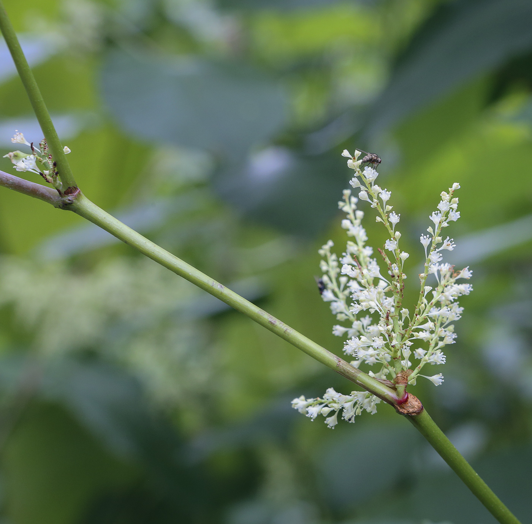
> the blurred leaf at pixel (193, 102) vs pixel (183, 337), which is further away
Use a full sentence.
Between the blurred leaf at pixel (193, 102) and pixel (183, 337), the more distant from the lens is pixel (183, 337).
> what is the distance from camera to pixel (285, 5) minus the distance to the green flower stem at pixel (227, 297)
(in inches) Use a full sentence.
Relative to the camera, pixel (285, 5) is deeper than the green flower stem at pixel (227, 297) by 12.6 inches.
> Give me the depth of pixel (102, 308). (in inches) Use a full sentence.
Pixel (102, 308) appears at a camera distance of 20.3 inches.
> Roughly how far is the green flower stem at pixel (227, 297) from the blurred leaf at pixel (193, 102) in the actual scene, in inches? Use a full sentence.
The green flower stem at pixel (227, 297) and the blurred leaf at pixel (193, 102) are 11.6 inches apart.
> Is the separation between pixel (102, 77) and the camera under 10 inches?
no
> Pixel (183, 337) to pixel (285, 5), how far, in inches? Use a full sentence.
The Euclidean distance from pixel (183, 337) to pixel (285, 5) measures 8.6 inches.
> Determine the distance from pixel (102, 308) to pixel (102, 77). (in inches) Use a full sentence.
Measured in 3D, the distance from pixel (102, 308) to pixel (102, 77) is 5.6 inches.
